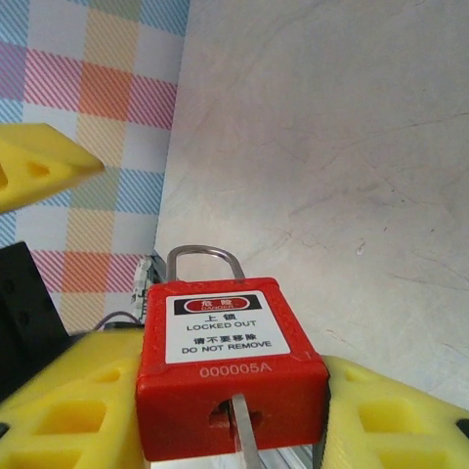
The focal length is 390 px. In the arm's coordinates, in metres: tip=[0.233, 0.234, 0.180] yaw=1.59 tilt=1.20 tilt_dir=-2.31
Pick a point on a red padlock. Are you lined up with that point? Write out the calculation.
Red padlock: at (223, 339)
Spot straight below the gripper: right of the picture
Gap right in the picture ≈ 0.008 m (measured parallel to the ground, though from here the point appears left of the landing spot)
Gap up in the picture ≈ 0.010 m
Picture right, in the arm's axes = (cos(yaw), sin(yaw)) = (cos(1.59), sin(1.59)) = (-0.019, 1.000)
Picture up, in the arm's axes = (-sin(yaw), cos(yaw)) = (-1.000, -0.019)
Move = gap right × picture right + gap up × picture up = 0.008 × (-0.019, 1.000) + 0.010 × (-1.000, -0.019) = (-0.010, 0.008) m
Goal = tip + move = (0.233, 0.234) + (-0.010, 0.008) = (0.223, 0.242) m
Distance to move = √((-0.010)² + 0.008²) = 0.013 m
Lined up (within 0.02 m)? 0.013 < 0.02, so yes
